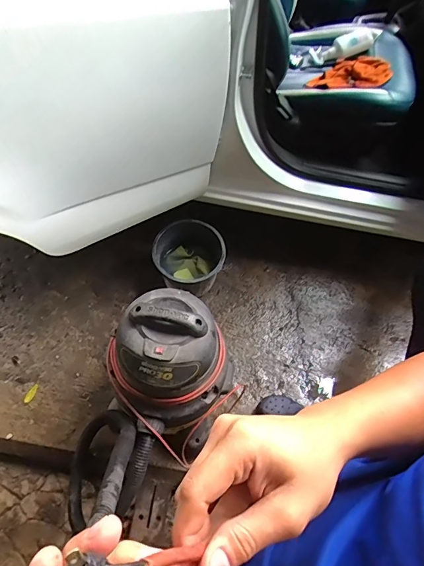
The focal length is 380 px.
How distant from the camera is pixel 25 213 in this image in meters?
1.016

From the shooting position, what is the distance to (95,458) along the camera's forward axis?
130.7 cm

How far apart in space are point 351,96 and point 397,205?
0.483 meters

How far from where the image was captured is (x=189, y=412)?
3.477ft

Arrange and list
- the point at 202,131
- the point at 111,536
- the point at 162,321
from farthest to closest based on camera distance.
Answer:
the point at 202,131 → the point at 162,321 → the point at 111,536

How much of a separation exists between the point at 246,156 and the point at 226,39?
1.445 ft

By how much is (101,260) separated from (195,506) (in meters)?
1.503

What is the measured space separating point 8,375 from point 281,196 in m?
1.261

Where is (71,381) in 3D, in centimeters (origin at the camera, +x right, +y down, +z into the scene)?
(-52.7, 36.8, 143.4)

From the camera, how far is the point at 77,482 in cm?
128.1

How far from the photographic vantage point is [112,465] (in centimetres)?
82.2

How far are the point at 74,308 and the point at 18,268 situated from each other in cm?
31.4

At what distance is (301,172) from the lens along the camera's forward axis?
1.507 meters

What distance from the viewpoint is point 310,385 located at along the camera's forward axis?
1492 millimetres

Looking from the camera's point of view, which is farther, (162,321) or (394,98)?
(394,98)

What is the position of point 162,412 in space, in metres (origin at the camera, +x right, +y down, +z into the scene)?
(-0.134, 0.349, 1.026)

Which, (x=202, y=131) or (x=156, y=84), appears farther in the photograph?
(x=202, y=131)

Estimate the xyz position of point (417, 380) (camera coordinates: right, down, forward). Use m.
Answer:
(0.194, 0.092, 0.359)

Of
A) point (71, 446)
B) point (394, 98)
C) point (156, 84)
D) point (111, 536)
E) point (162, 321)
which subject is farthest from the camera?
point (394, 98)

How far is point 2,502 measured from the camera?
51.24 inches

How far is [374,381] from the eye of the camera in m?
0.361

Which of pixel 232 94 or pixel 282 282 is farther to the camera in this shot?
pixel 282 282

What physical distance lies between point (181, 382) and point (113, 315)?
69.6 centimetres
